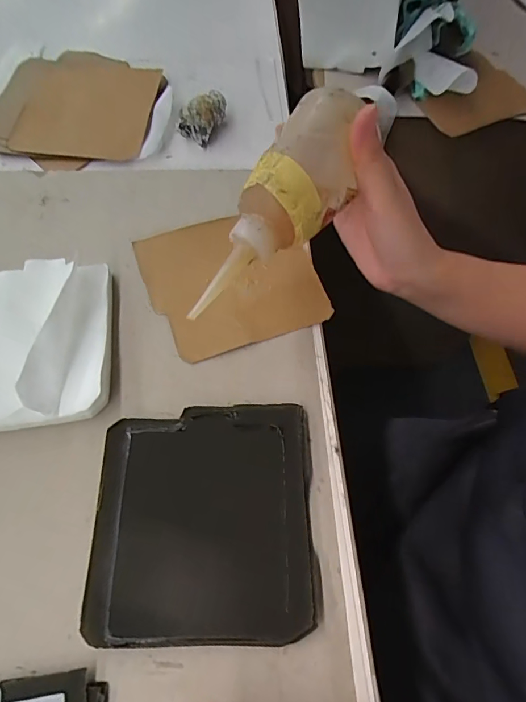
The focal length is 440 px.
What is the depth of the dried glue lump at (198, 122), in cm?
43.7
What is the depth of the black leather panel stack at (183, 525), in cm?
27.8
